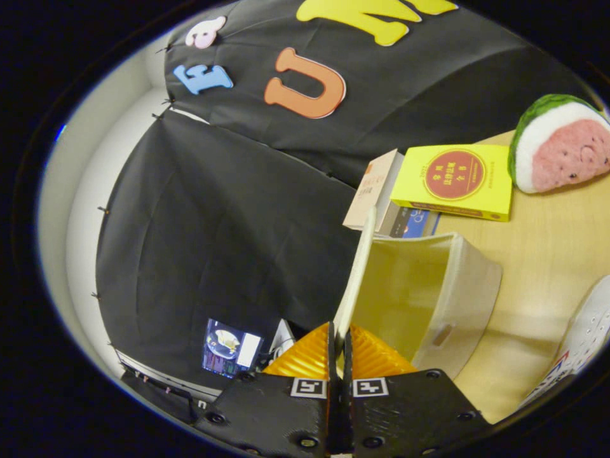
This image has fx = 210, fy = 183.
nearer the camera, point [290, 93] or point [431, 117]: point [431, 117]
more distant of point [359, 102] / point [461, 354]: point [359, 102]
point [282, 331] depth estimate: 35.7 in
